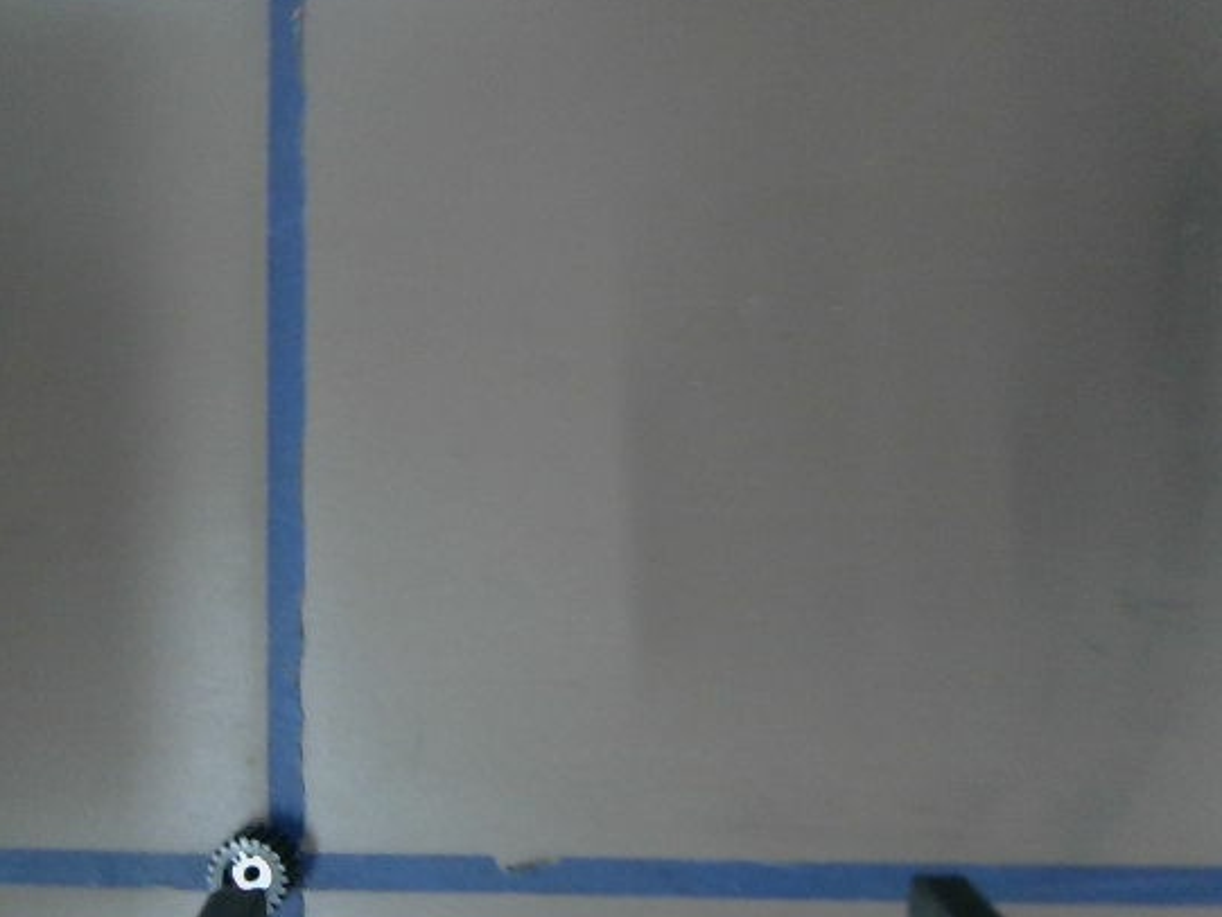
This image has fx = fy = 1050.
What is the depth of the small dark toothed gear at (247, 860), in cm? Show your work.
Physical size ~ 2.2 cm
Edge pixels: (215, 849), (294, 878)
Apparent size = sqrt((294 - 215)**2 + (878 - 849)**2) = 84 px
Distance from the camera = focal length * physical size / apparent size = 1050 * 2.2 / 84 = 27.5 cm
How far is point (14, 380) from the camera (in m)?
0.276
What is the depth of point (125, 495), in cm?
27.4
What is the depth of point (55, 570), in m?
0.277
